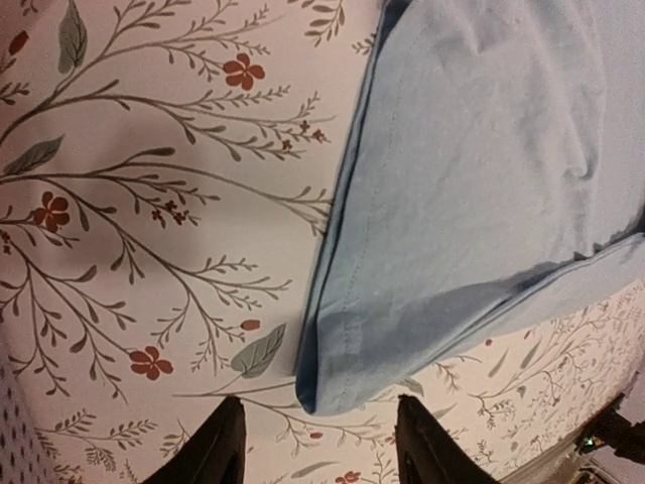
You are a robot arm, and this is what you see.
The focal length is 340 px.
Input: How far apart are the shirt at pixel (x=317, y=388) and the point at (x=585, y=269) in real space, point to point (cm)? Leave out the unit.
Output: 25.3
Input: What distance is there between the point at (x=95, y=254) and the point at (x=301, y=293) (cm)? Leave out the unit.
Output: 8.8
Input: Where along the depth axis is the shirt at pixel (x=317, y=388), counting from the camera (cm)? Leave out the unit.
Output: 14.4
